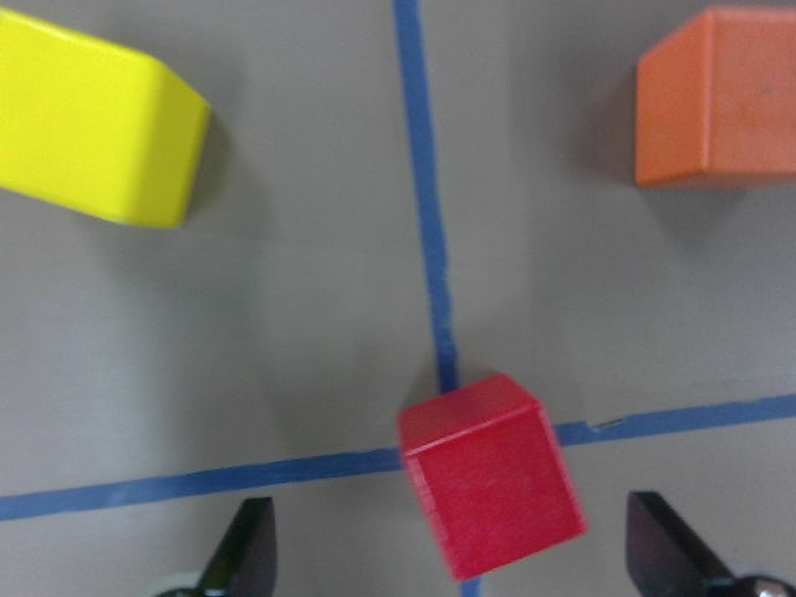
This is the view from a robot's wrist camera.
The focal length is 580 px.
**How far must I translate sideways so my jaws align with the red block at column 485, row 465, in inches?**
Estimate: 0.7 in to the right.

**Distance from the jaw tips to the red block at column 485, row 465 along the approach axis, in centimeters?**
Close to 4.0 cm.

